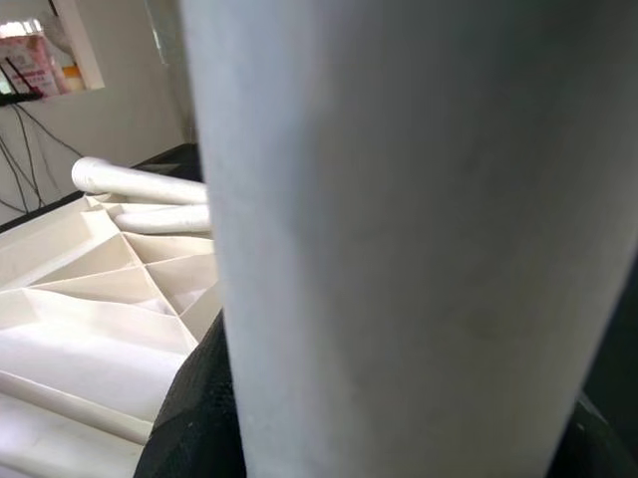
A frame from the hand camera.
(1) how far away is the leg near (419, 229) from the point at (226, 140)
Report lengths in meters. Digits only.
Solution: 0.027
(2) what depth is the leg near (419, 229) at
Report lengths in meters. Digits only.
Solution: 0.047
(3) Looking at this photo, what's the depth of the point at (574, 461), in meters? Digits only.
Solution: 0.063
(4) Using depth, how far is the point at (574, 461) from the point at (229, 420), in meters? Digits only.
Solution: 0.054
